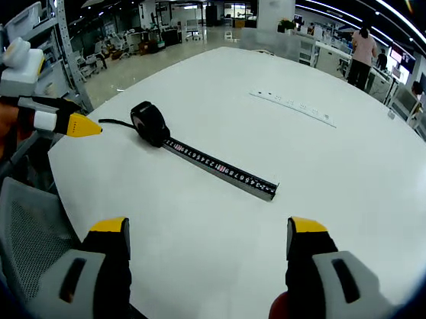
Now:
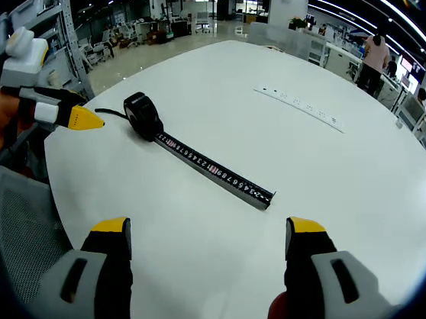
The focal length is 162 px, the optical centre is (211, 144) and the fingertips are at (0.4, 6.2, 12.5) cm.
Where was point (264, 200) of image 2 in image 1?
[269, 191]
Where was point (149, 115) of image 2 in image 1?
[156, 123]
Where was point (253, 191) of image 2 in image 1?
[259, 185]
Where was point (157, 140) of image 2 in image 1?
[165, 146]
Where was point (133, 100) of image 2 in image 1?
[140, 109]
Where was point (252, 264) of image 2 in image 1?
[254, 259]
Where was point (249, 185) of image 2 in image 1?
[254, 180]
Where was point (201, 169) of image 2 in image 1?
[209, 169]
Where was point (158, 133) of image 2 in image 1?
[165, 139]
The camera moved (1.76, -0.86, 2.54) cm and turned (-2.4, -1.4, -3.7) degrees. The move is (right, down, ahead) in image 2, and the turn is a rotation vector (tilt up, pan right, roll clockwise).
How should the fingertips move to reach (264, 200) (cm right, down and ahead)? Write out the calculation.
In image 1: (269, 191)
Lens distortion: small
With the camera's turn undone = (269, 191) rotated by (2.4, 1.4, 3.7) degrees = (270, 188)
Shift in y = 188 - 200 = -12 px
Pixels from centre = 188 - 144 = 44 px
Depth = (focal length × move down - pixels from centre × move ahead) / shift = (162 × (-0.86) - 44 × 2.54) / (-12) = (-139.32 - 111.76) / (-12) = -251.08 / (-12) = 20.9 cm
Right of the camera ≈ 7.5 cm
Down from the camera ≈ 7.9 cm
Offset = (right, down, depth) - fingertips = (7.5, 7.9, 20.9) - (0.4, 6.2, 12.5) = (7.1, 1.7, 8.4) cm
If I closed now, would that point be between the fingertips? no
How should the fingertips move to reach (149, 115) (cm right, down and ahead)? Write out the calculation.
In image 1: (156, 123)
Lens distortion: too large to triangulate
Estimated depth ≈ 28.2 cm
Right of the camera ≈ -11.5 cm
Down from the camera ≈ -5.3 cm
Offset = (right, down, depth) - fingertips = (-11.5, -5.3, 28.2) - (0.4, 6.2, 12.5) = (-11.9, -11.5, 15.7) cm
If I closed now, would that point be between the fingertips? no
